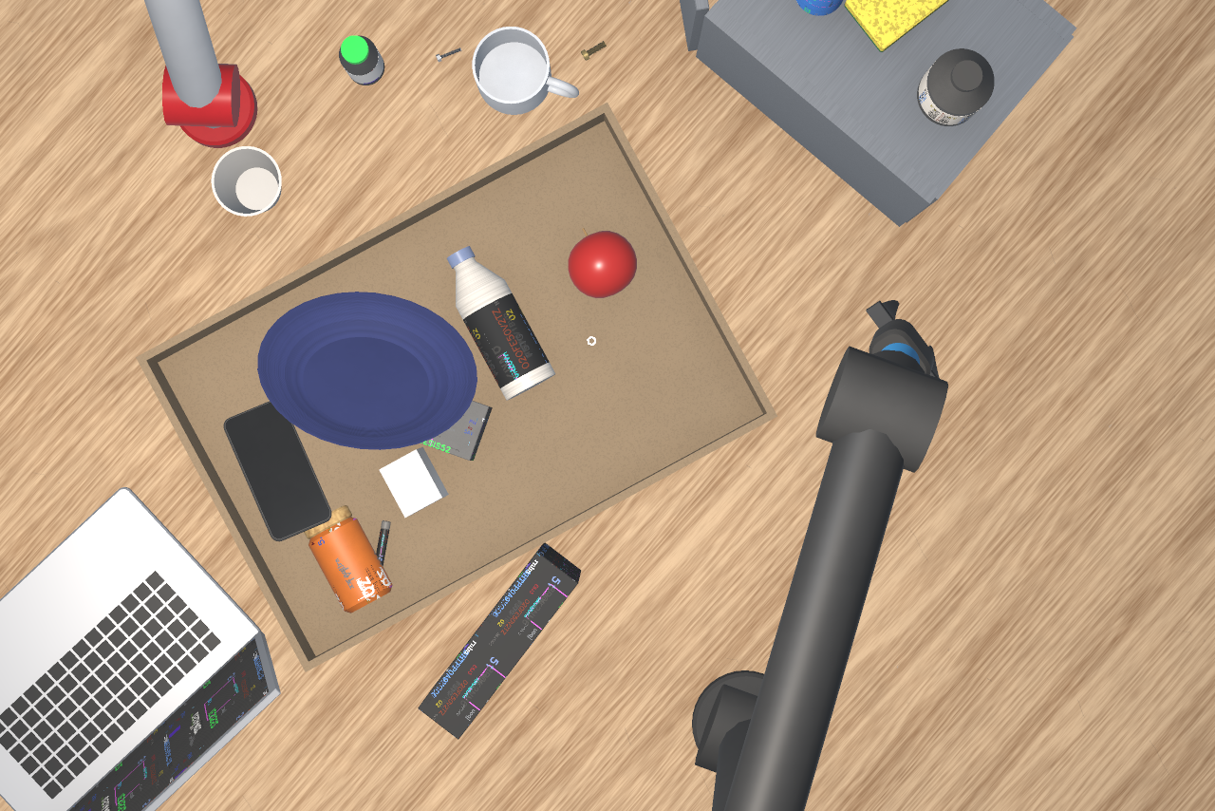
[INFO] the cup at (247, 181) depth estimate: 2.96 m
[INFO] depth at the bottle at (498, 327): 2.89 m
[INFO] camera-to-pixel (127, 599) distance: 2.94 m
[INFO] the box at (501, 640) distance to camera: 2.68 m
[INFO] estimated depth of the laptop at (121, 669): 2.94 m
